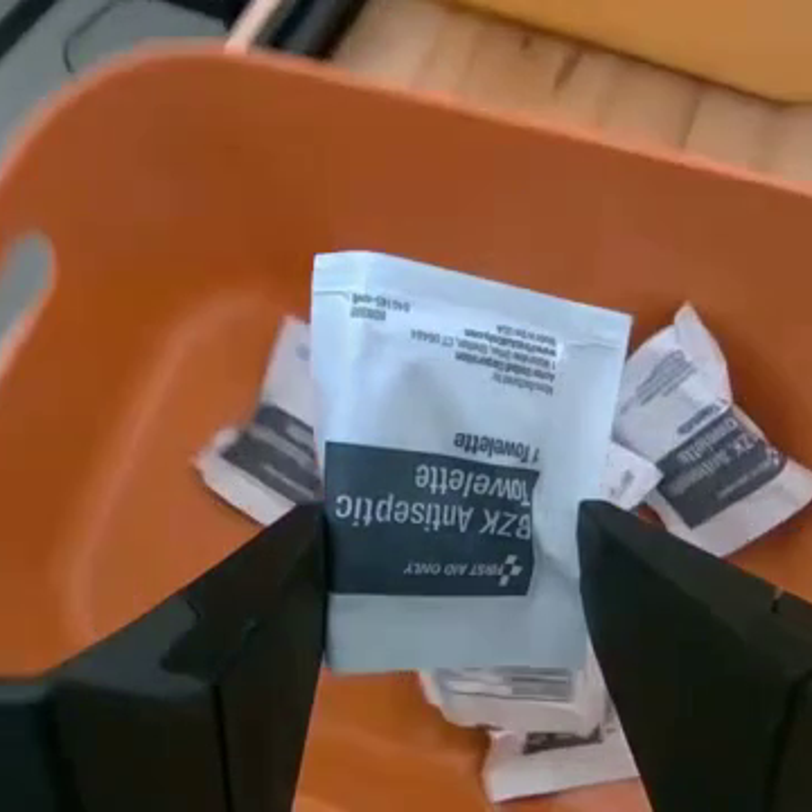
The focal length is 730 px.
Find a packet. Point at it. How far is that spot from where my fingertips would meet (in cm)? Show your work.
Where the fingertips would meet: pixel (459, 540), depth ≈ 11.0 cm
Packet: pixel (468, 364), depth ≈ 10.3 cm
Forward = object depth - fingertip depth = 10.3 - 11.0 = -0.7 cm
Right of the fingertips ≈ 0.1 cm
Down from the fingertips ≈ -2.6 cm
Total distance = √(forward² + right² + down²) = √((-0.7)² + 0.1² + (-2.6)²) = 2.7 cm
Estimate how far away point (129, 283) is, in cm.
18.5
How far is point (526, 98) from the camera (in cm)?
26.5
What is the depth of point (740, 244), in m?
0.17
